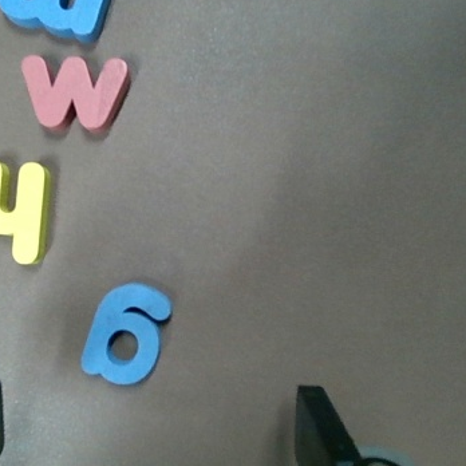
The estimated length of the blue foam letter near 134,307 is 3.4 cm.
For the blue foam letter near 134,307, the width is 2.3 cm.
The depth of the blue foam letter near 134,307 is 17.2 cm.
